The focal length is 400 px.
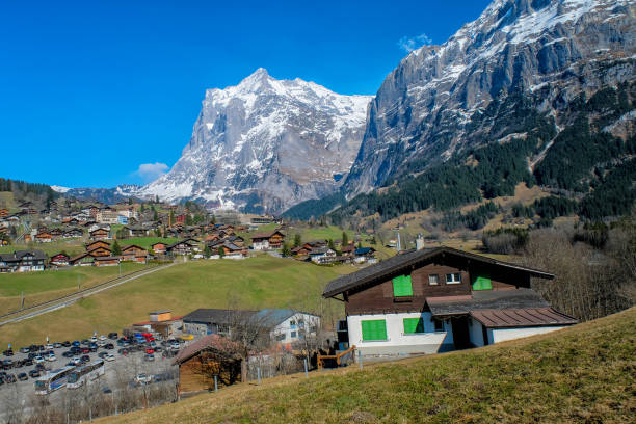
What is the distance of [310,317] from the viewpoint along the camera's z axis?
72500mm

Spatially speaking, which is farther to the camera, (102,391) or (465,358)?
(102,391)

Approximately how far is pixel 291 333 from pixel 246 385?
46823mm

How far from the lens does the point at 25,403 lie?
47.2 metres

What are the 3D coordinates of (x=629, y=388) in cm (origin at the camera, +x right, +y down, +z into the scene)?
(878, 497, 1122)

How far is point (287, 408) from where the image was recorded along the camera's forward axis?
1578 cm

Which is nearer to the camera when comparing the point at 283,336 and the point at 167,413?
the point at 167,413

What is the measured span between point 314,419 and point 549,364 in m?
8.82

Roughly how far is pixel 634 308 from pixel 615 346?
1376 centimetres

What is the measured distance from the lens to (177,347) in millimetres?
74000

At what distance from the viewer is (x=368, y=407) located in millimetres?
14133

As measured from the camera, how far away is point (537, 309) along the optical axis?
92.3ft

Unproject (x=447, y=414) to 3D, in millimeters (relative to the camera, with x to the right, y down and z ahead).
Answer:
(3978, 6215, 12234)

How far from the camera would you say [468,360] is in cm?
1795

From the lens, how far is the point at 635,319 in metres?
18.8

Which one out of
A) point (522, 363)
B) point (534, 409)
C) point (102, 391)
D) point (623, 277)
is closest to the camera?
point (534, 409)

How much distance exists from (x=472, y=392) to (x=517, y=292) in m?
20.8

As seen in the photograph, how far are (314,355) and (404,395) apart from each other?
21636 millimetres

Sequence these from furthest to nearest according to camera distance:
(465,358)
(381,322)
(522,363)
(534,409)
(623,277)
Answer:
(623,277)
(381,322)
(465,358)
(522,363)
(534,409)

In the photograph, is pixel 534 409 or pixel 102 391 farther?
pixel 102 391

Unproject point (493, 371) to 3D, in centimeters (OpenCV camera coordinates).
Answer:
(674, 614, 1532)

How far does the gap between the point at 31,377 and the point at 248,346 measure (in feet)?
152

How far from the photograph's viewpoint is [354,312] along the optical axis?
106ft
